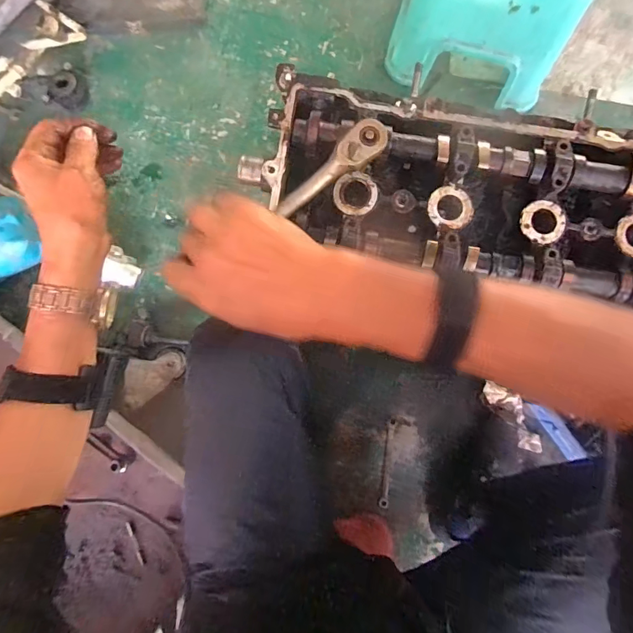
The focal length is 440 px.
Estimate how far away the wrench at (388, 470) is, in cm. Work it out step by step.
Edge pixels: (391, 417), (381, 510)
Actual size across the line of sight ≈ 18.0 cm
Size in the image = sqrt((391 - 381)^2 + (510 - 417)^2) = 94 px
Distance = focal length * actual size / size in the image = 440 * 18.0 / 94 = 84.3 cm
